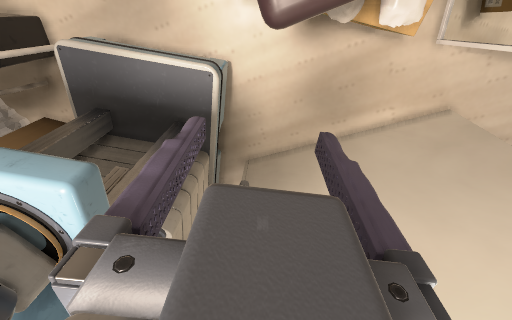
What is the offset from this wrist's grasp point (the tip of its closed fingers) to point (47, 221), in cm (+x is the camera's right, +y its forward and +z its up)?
(-22.4, 7.5, -8.3)

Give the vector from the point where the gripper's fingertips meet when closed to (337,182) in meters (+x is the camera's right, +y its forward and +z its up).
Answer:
(0.039, -0.046, -0.030)

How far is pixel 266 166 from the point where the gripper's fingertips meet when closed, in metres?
0.924

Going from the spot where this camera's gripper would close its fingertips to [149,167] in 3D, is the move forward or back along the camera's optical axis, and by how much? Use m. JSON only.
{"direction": "back", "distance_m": 0.063}

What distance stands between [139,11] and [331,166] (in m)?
1.049

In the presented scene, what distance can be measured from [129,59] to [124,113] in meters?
0.206

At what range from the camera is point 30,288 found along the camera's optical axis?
253 millimetres

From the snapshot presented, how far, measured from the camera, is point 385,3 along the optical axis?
550 mm

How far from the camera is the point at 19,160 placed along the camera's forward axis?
0.238 metres

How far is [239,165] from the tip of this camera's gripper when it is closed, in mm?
1063

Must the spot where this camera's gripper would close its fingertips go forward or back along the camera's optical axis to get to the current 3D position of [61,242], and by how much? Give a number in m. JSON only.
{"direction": "forward", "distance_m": 0.097}

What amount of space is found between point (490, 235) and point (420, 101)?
24.60 inches

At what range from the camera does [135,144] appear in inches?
35.13

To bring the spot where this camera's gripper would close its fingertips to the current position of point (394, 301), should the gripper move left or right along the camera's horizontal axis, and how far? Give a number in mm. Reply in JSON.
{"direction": "right", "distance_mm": 29}

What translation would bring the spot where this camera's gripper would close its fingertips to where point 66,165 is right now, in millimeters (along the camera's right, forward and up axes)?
(-204, 75, -24)

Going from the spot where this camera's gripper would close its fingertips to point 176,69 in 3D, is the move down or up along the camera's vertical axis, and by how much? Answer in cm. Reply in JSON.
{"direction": "up", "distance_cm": 28.1}

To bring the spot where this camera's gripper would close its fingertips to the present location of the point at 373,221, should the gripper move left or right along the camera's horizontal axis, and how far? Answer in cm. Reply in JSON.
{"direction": "right", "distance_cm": 4.2}

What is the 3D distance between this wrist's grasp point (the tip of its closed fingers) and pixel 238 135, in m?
0.969

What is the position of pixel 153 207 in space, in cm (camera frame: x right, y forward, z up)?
(-3.9, 8.7, -1.8)

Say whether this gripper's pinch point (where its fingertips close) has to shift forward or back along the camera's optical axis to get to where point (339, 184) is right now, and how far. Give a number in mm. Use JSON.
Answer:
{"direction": "back", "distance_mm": 49}
